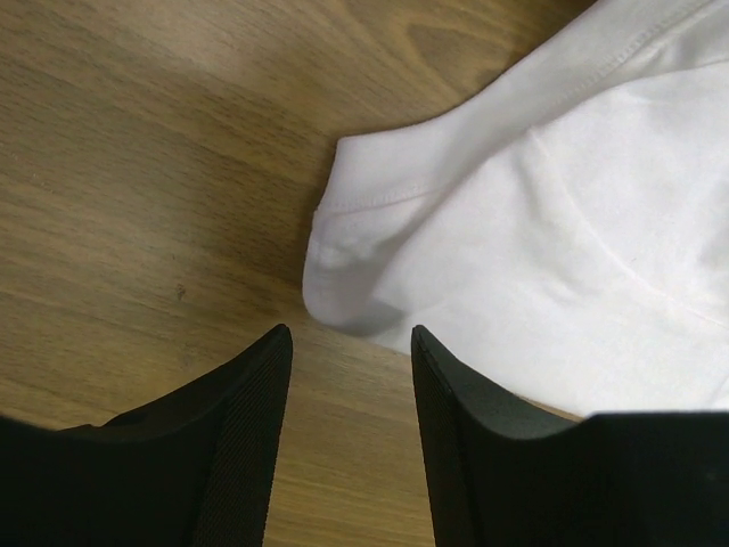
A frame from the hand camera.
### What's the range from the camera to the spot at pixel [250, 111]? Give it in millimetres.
approximately 134 millimetres

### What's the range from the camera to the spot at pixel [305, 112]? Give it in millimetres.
approximately 137 millimetres

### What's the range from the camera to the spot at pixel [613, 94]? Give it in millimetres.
approximately 129 millimetres

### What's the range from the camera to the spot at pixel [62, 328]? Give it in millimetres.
approximately 145 millimetres

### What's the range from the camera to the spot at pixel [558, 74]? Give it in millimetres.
approximately 140 millimetres

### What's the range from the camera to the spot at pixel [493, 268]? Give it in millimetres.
approximately 160 millimetres

